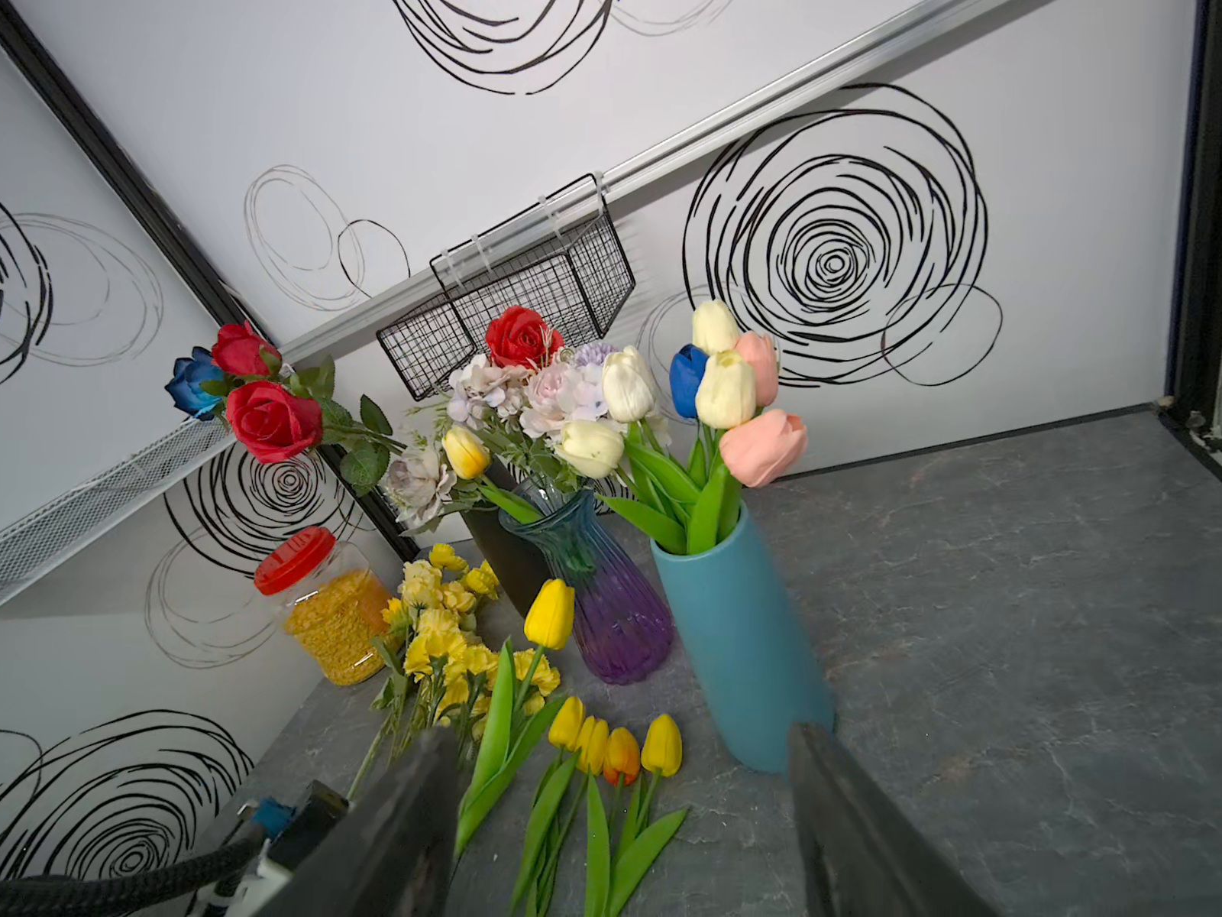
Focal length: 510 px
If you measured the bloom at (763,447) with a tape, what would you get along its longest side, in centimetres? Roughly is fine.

5

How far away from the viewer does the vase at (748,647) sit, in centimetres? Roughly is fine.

36

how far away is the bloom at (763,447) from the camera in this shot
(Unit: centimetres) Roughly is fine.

27

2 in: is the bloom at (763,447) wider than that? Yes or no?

No.

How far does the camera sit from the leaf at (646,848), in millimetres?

405

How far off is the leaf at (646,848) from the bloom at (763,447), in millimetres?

326

